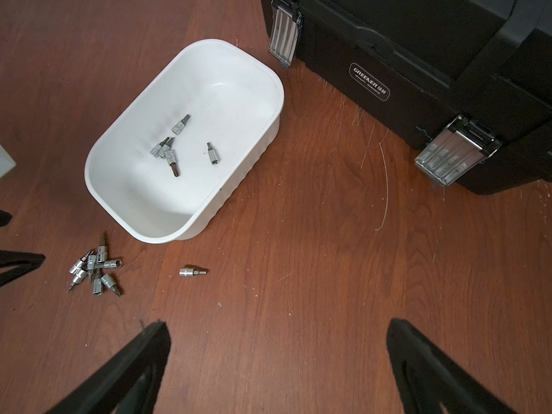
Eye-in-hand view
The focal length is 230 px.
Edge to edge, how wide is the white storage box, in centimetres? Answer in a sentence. The breadth of the white storage box is about 17.0 centimetres.
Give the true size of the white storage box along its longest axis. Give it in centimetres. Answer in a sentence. The estimate for the length of the white storage box is 25.0 centimetres.
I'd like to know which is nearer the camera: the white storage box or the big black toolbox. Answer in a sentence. The nearer to the camera, of the white storage box and the big black toolbox, is the big black toolbox.
